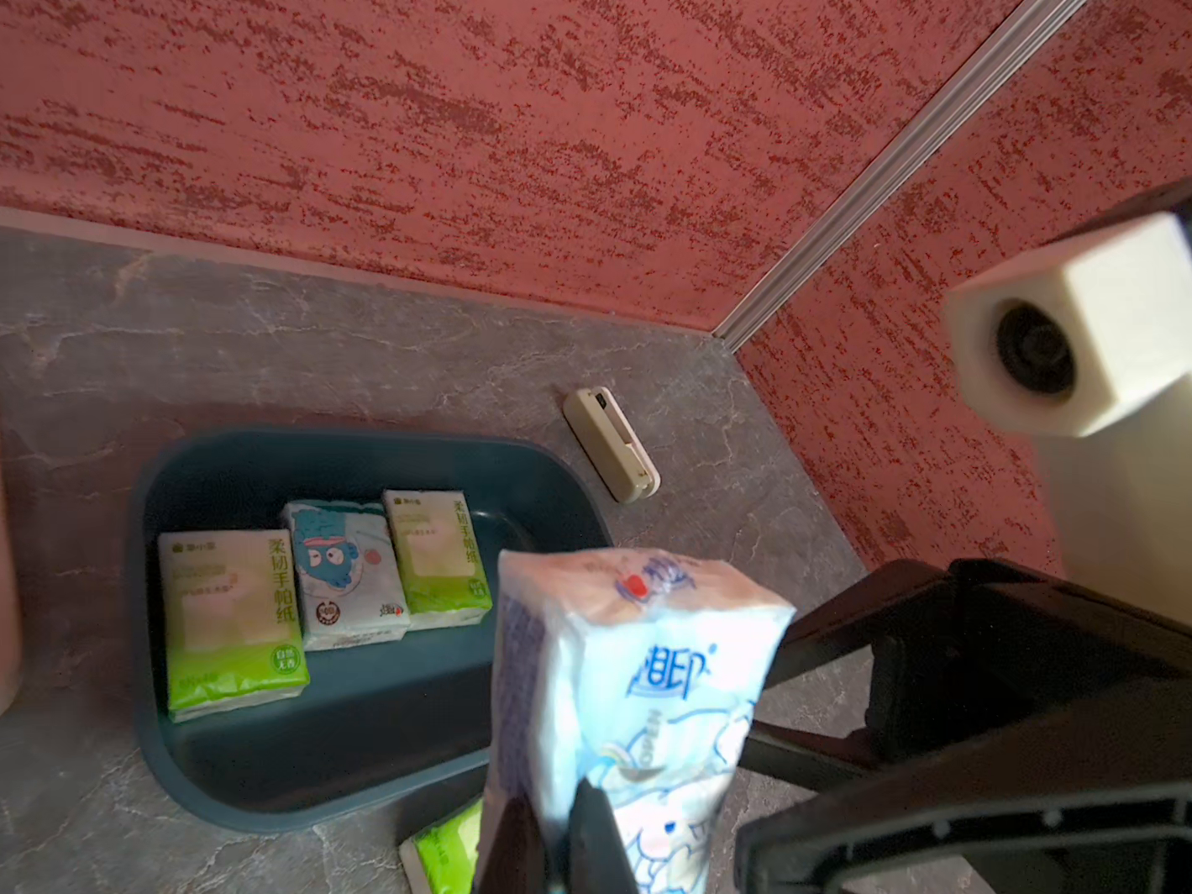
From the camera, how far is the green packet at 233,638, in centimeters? It's roughly 24 cm from the lens.
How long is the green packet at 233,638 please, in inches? Roughly 3 in.
